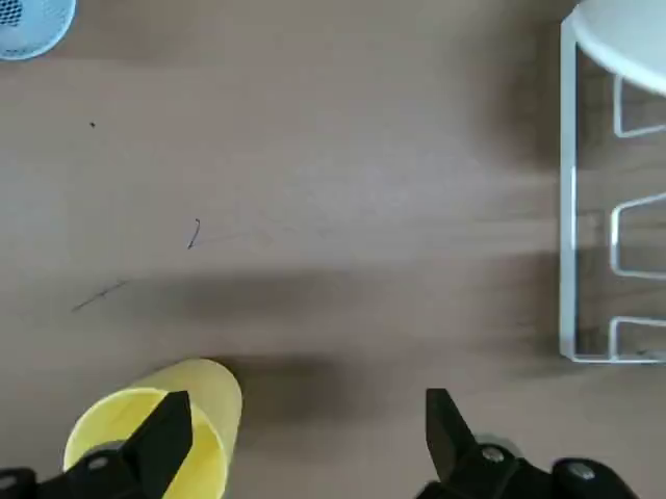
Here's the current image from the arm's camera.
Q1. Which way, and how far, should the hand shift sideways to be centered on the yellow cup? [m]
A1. 0.109 meters left

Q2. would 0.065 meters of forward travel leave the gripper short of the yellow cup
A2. no

